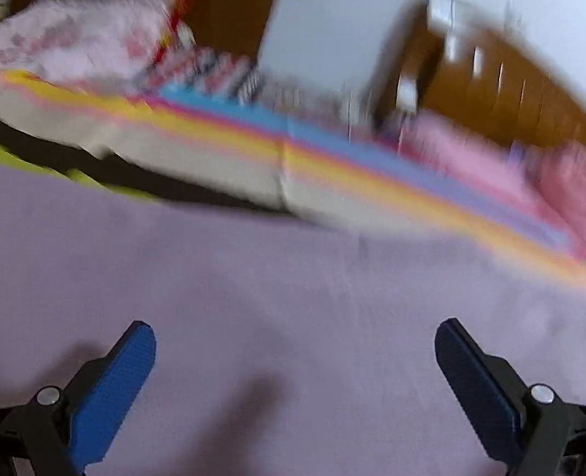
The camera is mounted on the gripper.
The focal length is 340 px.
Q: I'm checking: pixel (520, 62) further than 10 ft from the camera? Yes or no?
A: no
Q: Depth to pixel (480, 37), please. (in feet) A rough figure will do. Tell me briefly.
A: In camera coordinates, pixel (480, 37) has a depth of 4 ft.
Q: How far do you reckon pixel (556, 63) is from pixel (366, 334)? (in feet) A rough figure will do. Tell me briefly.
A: From pixel (556, 63) to pixel (366, 334) it is 7 ft.
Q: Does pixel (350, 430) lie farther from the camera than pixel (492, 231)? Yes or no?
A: no
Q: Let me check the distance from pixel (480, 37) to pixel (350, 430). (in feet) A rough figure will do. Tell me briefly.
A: The actual distance between pixel (480, 37) and pixel (350, 430) is close to 6 ft.
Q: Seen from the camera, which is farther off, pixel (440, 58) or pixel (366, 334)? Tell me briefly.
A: Of pixel (440, 58) and pixel (366, 334), the one with the larger depth is pixel (440, 58).
